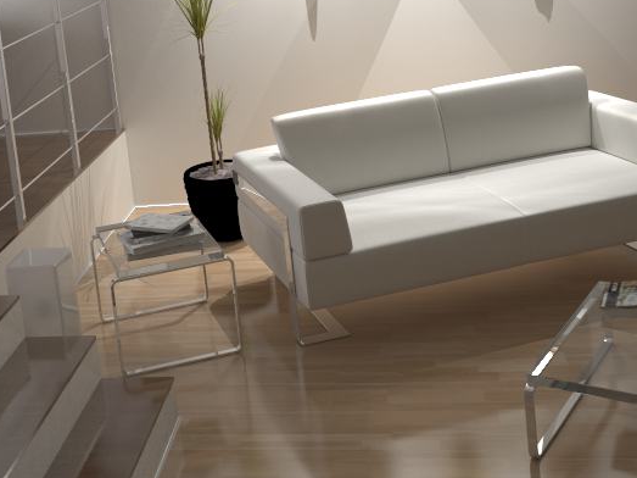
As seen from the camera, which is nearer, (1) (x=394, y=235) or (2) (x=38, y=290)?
(2) (x=38, y=290)

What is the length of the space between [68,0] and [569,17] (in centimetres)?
262

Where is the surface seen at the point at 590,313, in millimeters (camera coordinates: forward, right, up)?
(3658, 859, -221)

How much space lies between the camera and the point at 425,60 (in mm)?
5535

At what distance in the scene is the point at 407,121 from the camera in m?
4.62

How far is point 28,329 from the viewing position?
387cm

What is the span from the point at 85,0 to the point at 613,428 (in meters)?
3.46

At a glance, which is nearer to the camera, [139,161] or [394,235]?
[394,235]

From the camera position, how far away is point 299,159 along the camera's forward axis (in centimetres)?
448

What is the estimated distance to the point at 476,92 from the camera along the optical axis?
4727 millimetres

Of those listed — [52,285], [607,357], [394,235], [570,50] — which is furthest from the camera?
[570,50]

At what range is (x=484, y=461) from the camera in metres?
3.38

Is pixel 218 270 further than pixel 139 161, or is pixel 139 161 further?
pixel 139 161

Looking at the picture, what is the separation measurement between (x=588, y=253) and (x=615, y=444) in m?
1.52

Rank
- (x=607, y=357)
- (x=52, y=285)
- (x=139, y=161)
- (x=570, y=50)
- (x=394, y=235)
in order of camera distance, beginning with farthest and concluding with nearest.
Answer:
(x=139, y=161)
(x=570, y=50)
(x=394, y=235)
(x=52, y=285)
(x=607, y=357)

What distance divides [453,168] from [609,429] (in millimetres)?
1505

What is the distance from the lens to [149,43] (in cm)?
563

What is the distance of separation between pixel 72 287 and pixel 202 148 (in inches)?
77.6

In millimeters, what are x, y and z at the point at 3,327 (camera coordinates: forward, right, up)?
(3490, -1015, -287)

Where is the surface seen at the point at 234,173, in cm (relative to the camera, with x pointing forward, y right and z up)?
(464, -36, 27)

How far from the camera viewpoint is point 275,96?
18.6ft

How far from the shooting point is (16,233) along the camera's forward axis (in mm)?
4244

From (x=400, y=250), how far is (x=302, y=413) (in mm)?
710
